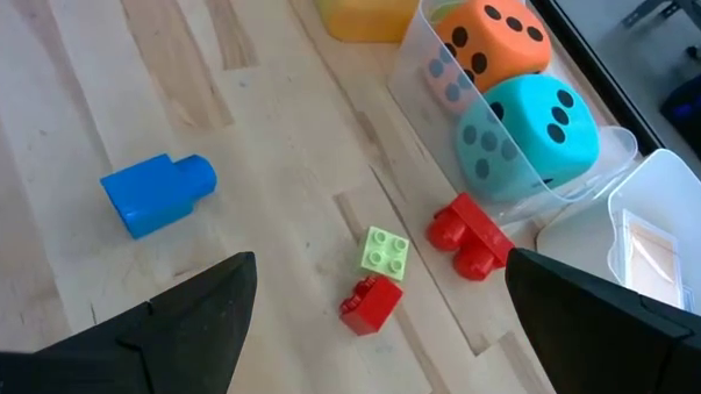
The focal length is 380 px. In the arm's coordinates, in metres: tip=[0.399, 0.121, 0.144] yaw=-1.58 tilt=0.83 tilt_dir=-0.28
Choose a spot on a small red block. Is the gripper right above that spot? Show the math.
Small red block: at (365, 308)
Going straight down, the gripper lands at: (305, 332)
Offset right in the picture ≈ 0.032 m
Offset up in the picture ≈ 0.012 m
Picture right, in the arm's axes = (cos(yaw), sin(yaw)) = (cos(-1.58), sin(-1.58)) = (-0.009, -1.000)
Picture up, in the arm's axes = (-sin(yaw), cos(yaw)) = (1.000, -0.009)
Move = offset right × picture right + offset up × picture up = 0.032 × (-0.009, -1.000) + 0.012 × (1.000, -0.009) = (0.012, -0.032) m
Goal = tip + move = (0.399, 0.121) + (0.012, -0.032) = (0.411, 0.089) m
Distance to move = √(0.012² + (-0.032)²) = 0.034 m
Lined up (within 0.02 m)? 0.034 ≥ 0.02, so no
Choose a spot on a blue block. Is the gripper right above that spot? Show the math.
Blue block: at (154, 191)
Going straight down, the gripper lands at: (305, 332)
Offset right in the picture ≈ -0.098 m
Offset up in the picture ≈ 0.070 m
Picture right, in the arm's axes = (cos(yaw), sin(yaw)) = (cos(-1.58), sin(-1.58)) = (-0.009, -1.000)
Picture up, in the arm's axes = (-sin(yaw), cos(yaw)) = (1.000, -0.009)
Move = offset right × picture right + offset up × picture up = -0.098 × (-0.009, -1.000) + 0.070 × (1.000, -0.009) = (0.071, 0.097) m
Goal = tip + move = (0.399, 0.121) + (0.071, 0.097) = (0.470, 0.218) m
Distance to move = √(0.071² + 0.097²) = 0.120 m
Lined up (within 0.02 m)? 0.120 ≥ 0.02, so no
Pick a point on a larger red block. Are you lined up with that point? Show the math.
Larger red block: at (464, 231)
Going straight down, the gripper lands at: (305, 332)
Offset right in the picture ≈ 0.115 m
Offset up in the picture ≈ 0.076 m
Picture right, in the arm's axes = (cos(yaw), sin(yaw)) = (cos(-1.58), sin(-1.58)) = (-0.009, -1.000)
Picture up, in the arm's axes = (-sin(yaw), cos(yaw)) = (1.000, -0.009)
Move = offset right × picture right + offset up × picture up = 0.115 × (-0.009, -1.000) + 0.076 × (1.000, -0.009) = (0.075, -0.116) m
Goal = tip + move = (0.399, 0.121) + (0.075, -0.116) = (0.474, 0.005) m
Distance to move = √(0.075² + (-0.116)²) = 0.138 m
Lined up (within 0.02 m)? 0.138 ≥ 0.02, so no
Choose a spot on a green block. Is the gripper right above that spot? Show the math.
Green block: at (386, 245)
Going straight down, the gripper lands at: (305, 332)
Offset right in the picture ≈ 0.052 m
Offset up in the picture ≈ 0.058 m
Picture right, in the arm's axes = (cos(yaw), sin(yaw)) = (cos(-1.58), sin(-1.58)) = (-0.009, -1.000)
Picture up, in the arm's axes = (-sin(yaw), cos(yaw)) = (1.000, -0.009)
Move = offset right × picture right + offset up × picture up = 0.052 × (-0.009, -1.000) + 0.058 × (1.000, -0.009) = (0.058, -0.053) m
Goal = tip + move = (0.399, 0.121) + (0.058, -0.053) = (0.457, 0.068) m
Distance to move = √(0.058² + (-0.053)²) = 0.079 m
Lined up (within 0.02 m)? 0.079 ≥ 0.02, so no
